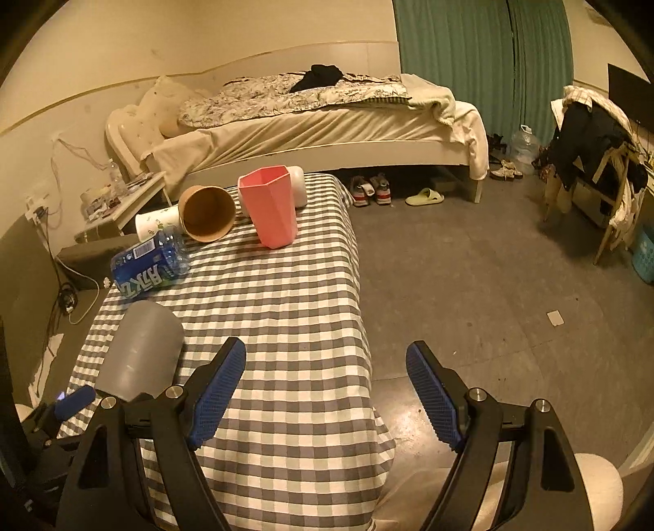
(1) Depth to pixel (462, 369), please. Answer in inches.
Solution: ~25 in
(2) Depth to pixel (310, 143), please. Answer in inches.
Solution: ~44 in
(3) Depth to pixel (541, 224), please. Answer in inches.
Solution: ~44 in
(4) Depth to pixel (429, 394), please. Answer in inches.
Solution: ~3 in
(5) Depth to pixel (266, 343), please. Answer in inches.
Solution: ~9 in
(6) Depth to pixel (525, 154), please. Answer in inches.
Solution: ~61 in
